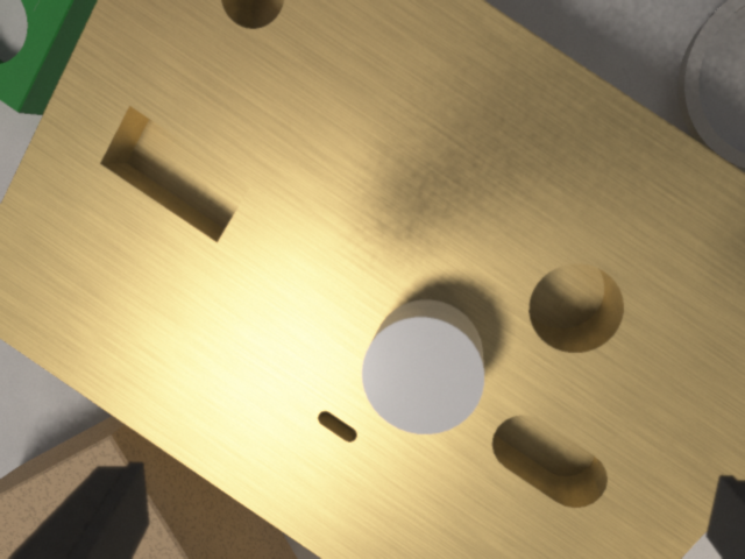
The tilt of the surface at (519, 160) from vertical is 90°.
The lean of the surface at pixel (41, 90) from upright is 0°.
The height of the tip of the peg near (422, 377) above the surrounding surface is 1.9cm.
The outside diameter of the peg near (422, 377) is 3.0cm.
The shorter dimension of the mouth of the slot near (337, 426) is 0.5cm.
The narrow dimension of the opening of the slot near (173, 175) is 1.9cm.
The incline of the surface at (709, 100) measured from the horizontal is 0°.
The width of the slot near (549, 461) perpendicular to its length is 1.7cm.
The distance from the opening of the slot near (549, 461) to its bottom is 1.8cm.
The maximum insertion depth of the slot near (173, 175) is 1.4cm.
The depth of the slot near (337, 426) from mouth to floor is 0.8cm.
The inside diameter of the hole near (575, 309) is 2.4cm.
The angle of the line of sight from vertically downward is 14°.
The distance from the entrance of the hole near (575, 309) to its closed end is 2.4cm.
